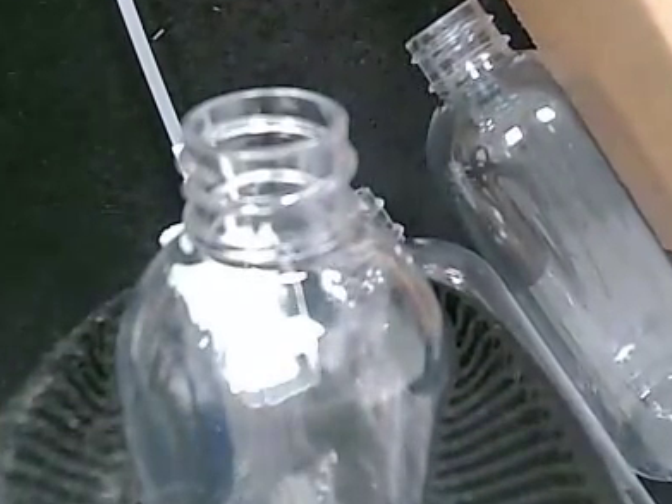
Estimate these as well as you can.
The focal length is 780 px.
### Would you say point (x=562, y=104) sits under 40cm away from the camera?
Yes

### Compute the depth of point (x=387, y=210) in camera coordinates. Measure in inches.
7.2in

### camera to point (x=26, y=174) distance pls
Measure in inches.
6.9in

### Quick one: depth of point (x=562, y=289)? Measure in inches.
6.5in

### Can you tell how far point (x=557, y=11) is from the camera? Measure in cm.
15.8cm

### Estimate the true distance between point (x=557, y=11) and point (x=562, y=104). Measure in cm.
1.9cm

